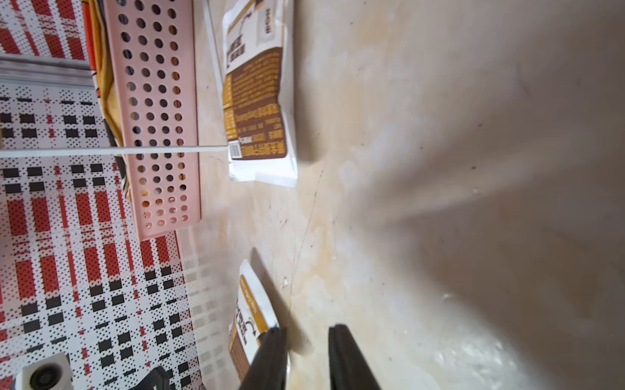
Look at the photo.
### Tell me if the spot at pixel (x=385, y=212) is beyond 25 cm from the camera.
No

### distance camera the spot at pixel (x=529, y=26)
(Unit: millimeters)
73 mm

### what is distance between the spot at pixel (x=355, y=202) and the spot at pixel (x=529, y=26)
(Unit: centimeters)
8.4 cm

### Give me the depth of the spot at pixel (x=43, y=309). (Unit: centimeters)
48.8 cm

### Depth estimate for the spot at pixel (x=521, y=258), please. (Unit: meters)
0.080 m

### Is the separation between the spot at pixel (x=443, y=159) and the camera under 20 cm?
Yes

